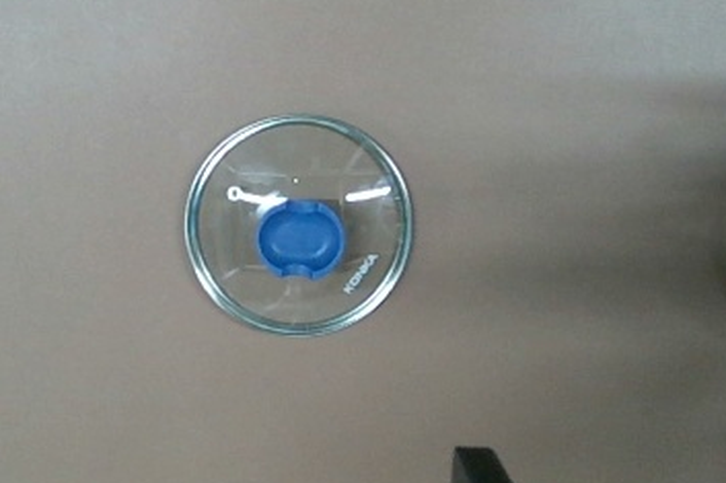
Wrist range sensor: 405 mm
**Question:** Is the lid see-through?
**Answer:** Yes, the lid is see-through.

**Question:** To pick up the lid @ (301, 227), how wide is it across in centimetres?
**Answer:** 17.1 centimetres

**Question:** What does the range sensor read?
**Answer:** 405 mm.

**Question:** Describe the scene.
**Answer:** A round clear lid with a metallic rim and a blue knob lies on a plain brownish-grey surface. A soft shadow falls across the right side. A small dark piece, probably part of the gripper, shows at the bottom edge.

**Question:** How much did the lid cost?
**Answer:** Can't tell from the photo.

